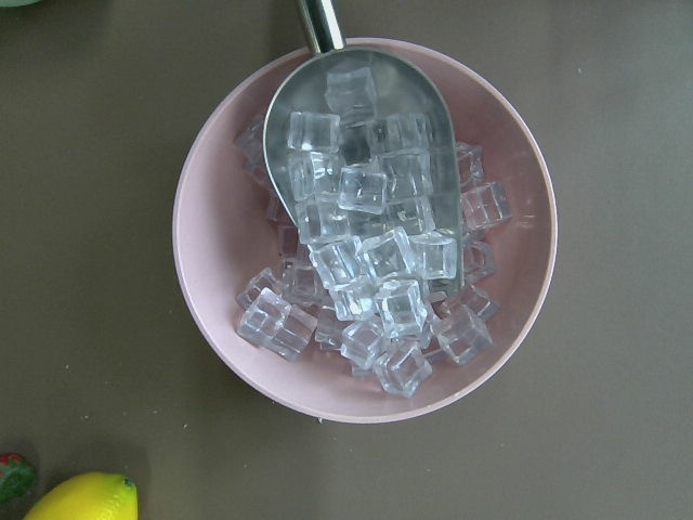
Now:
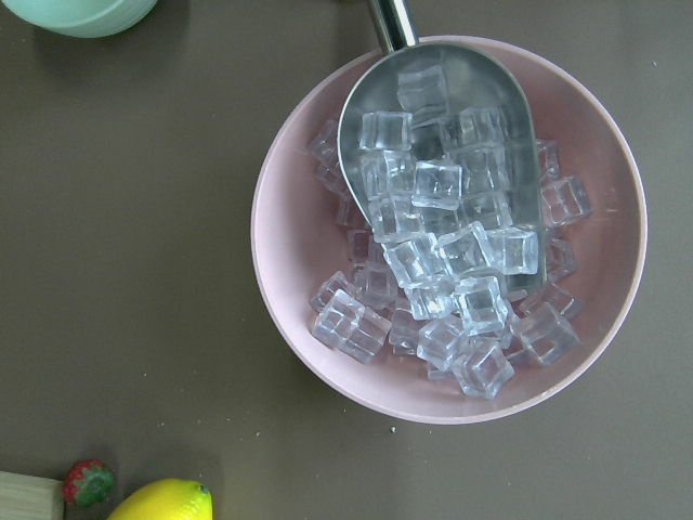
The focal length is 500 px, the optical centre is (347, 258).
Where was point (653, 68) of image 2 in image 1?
[577, 76]
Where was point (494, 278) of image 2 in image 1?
[415, 282]
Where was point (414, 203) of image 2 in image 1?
[340, 205]
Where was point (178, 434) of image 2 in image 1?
[102, 427]
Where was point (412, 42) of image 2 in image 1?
[339, 45]
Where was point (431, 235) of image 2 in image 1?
[356, 239]
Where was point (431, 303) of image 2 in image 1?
[354, 305]
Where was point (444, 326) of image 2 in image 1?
[367, 326]
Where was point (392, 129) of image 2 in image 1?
[319, 130]
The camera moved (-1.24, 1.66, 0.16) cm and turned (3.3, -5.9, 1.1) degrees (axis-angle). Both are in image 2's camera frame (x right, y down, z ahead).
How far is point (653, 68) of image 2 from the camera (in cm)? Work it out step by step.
Same point in image 1: (577, 76)
Lens distortion: small
Corrected for the turn = (577, 76) rotated by (-3.3, 5.9, -1.1) degrees = (634, 94)
Disparity in y = 94 − 68 = 26 px
Pixels from centre = 94 − 258 = -164 px
Depth = (focal length × move down − pixels from centre × move ahead) / disparity = (500 × 1.66 − (-164) × 0.16) / 26 = (830 − (-26.24)) / 26 = 856.24 / 26 = 32.9 cm
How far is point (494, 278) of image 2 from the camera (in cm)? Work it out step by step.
Same point in image 1: (415, 282)
Lens distortion: small
Corrected for the turn = (415, 282) rotated by (-3.3, 5.9, -1.1) degrees = (470, 310)
Disparity in y = 310 − 278 = 32 px
Pixels from centre = 310 − 258 = 52 px
Depth = (focal length × move down − pixels from centre × move ahead) / disparity = (500 × 1.66 − 52 × 0.16) / 32 = (830 − 8.32) / 32 = 821.68 / 32 = 25.7 cm
